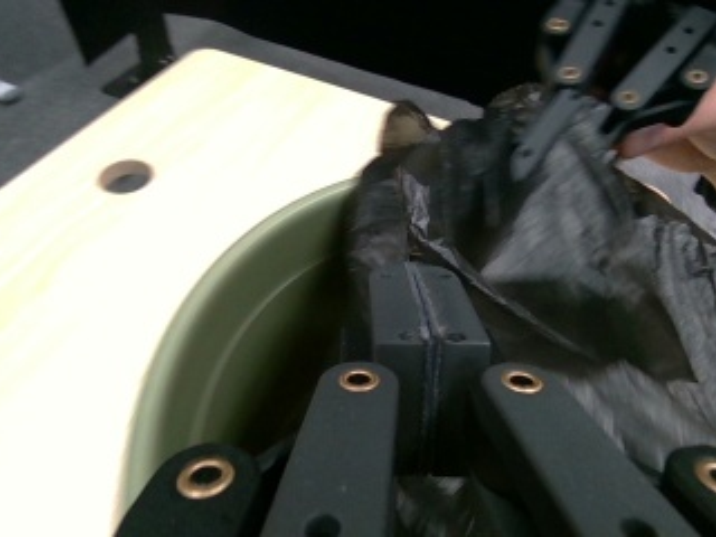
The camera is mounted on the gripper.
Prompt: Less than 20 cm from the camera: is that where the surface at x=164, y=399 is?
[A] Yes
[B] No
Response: A

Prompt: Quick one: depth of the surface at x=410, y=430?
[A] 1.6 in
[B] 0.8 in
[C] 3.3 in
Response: C

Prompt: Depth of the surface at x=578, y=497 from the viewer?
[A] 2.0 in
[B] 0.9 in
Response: A

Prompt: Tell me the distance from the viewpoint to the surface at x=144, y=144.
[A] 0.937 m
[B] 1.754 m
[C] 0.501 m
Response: C

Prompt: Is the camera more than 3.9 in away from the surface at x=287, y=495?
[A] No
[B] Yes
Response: A

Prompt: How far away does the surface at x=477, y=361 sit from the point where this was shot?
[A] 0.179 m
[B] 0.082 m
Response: B

